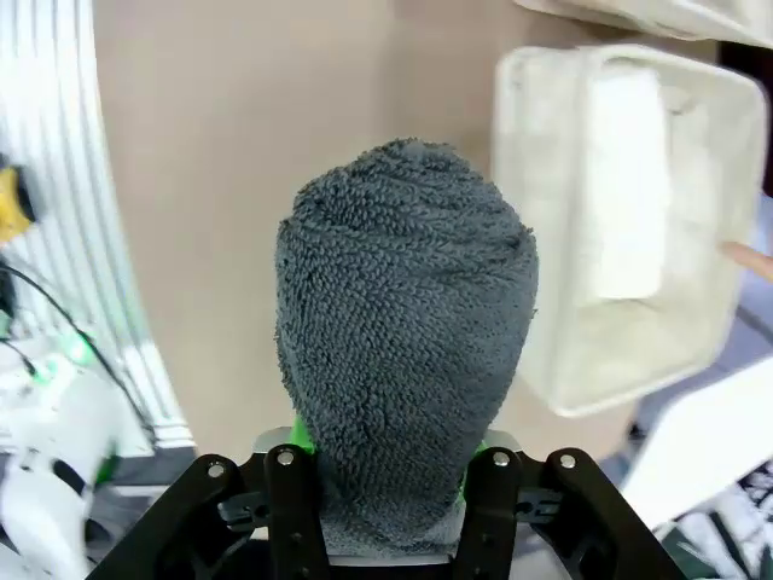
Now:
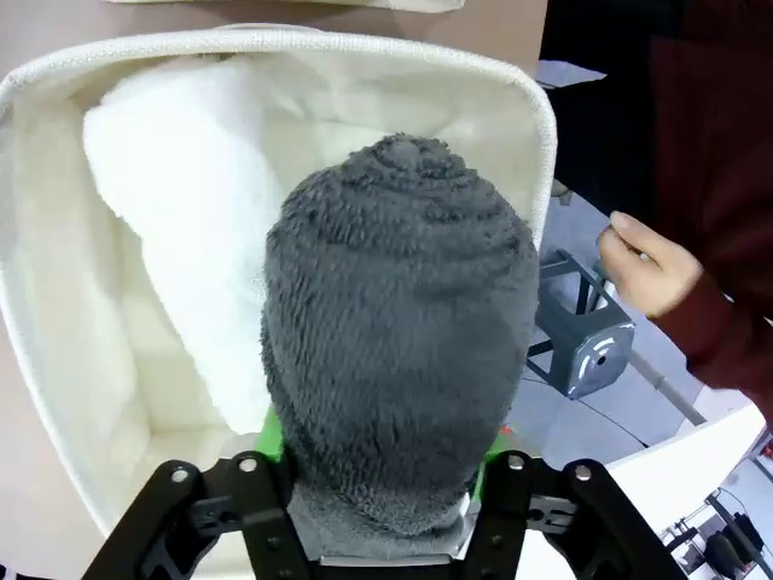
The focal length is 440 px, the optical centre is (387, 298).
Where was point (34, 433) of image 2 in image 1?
hidden
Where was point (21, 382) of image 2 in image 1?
hidden
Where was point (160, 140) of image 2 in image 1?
[622, 101]
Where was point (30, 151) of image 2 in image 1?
[563, 93]
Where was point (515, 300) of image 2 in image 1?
moved
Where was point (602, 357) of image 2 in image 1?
hidden
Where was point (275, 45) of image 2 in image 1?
[692, 67]
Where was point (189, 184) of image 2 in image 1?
[633, 126]
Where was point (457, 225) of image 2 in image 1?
moved
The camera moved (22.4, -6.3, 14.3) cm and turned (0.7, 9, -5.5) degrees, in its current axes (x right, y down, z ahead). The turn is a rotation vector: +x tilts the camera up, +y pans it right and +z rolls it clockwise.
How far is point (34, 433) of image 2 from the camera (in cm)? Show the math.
Same point in image 1: hidden, so can't triangulate
Depth by eye: about 26.6 cm
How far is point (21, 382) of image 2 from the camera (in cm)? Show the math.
Same point in image 1: hidden, so can't triangulate
Depth by eye: about 24.5 cm
